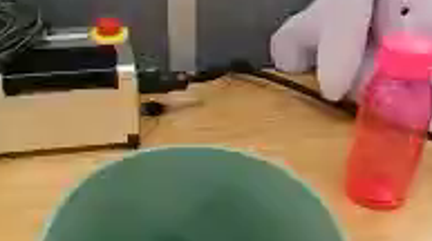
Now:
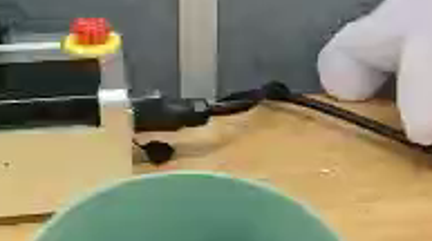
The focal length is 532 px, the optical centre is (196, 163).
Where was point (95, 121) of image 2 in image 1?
[114, 86]
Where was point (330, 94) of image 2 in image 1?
[277, 67]
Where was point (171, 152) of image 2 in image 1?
[162, 109]
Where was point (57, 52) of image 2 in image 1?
[86, 40]
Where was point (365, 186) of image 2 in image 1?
[295, 130]
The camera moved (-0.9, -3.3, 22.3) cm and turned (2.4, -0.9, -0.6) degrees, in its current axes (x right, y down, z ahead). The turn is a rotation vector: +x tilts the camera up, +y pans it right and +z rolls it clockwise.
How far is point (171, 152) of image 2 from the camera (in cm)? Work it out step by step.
In image 1: (162, 109)
Lens distortion: small
With the camera's turn undone = (162, 109) rotated by (-2.4, 0.9, 0.6) degrees = (171, 131)
Parallax in y = 131 − 152 = -21 px
Pixels from centre = 131 − 163 = -32 px
Depth = (focal length × move down − pixels from centre × move ahead) / parallax = (532 × (-3.3) − (-32) × 22.3) / (-21) = (-1755.6 − (-713.6)) / (-21) = -1042 / (-21) = 49.6 cm
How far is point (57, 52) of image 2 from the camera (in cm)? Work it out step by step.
In image 1: (86, 40)
Lens distortion: small
With the camera's turn undone = (86, 40) rotated by (-2.4, 0.9, 0.6) degrees = (97, 63)
Parallax in x = 97 − 57 = 40 px
Pixels from centre = 97 − 196 = -99 px
Depth = (focal length × move right − pixels from centre × move ahead) / parallax = (532 × (-0.9) − (-99) × 22.3) / 40 = (-478.8 − (-2207.7)) / 40 = 1728.9 / 40 = 43.2 cm
